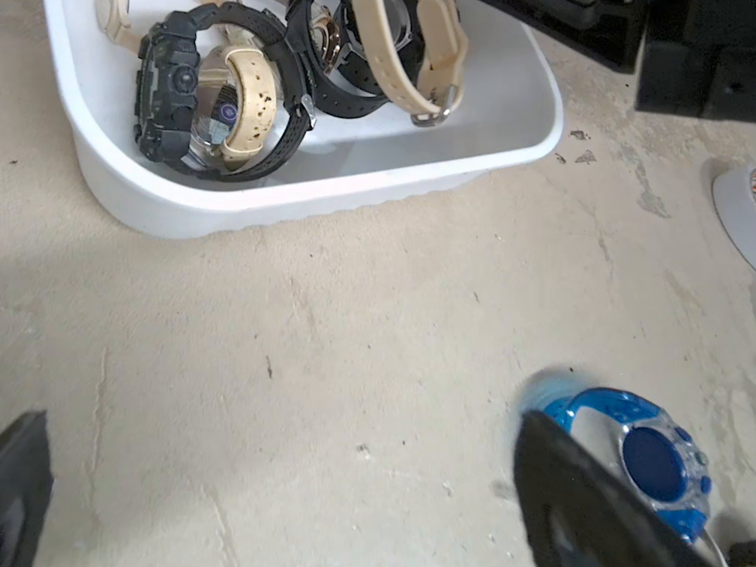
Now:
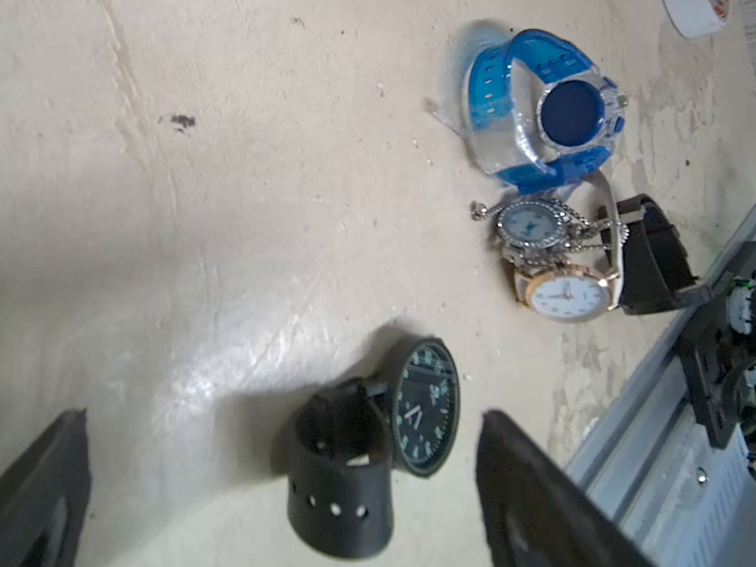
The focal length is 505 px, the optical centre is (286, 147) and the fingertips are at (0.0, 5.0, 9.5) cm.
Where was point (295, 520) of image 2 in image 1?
out of view
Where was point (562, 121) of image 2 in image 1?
[647, 470]
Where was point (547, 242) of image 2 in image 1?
out of view
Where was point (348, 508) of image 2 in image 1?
out of view
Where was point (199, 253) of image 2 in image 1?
out of view
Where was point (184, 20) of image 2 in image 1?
[271, 486]
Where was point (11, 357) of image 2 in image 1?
out of view
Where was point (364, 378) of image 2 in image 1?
out of view
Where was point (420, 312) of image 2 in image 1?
out of view
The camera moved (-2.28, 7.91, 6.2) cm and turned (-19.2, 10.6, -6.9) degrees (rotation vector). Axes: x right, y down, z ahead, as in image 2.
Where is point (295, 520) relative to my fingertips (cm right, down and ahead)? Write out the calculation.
Match in image 1: out of view, so can't triangulate
Depth ~ 12.2 cm
Right of the camera ~ 0.3 cm
Down from the camera ~ 8.5 cm
Offset = (right, down, depth) - fingertips = (0.3, 8.5, 12.2) - (0.0, 5.0, 9.5) = (0.3, 3.5, 2.7) cm
Is that point where the fingertips would close? no
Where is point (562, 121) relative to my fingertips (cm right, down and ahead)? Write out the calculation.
Match in image 1: (647, 470)
Lens distortion: small, but non-square pixels can throw off triangulation
Depth ~ 23.5 cm
Right of the camera = (x - centre x) * depth / focal length = (562 - 286) * 23.5 / 505 = 12.8 cm
Down from the camera = (y - centre y) * depth / focal length = (121 - 147) * 23.5 / 505 = -1.2 cm
Offset = (right, down, depth) - fingertips = (12.8, -1.2, 23.5) - (0.0, 5.0, 9.5) = (12.8, -6.2, 14.0) cm
Is that point where the fingertips would close? no
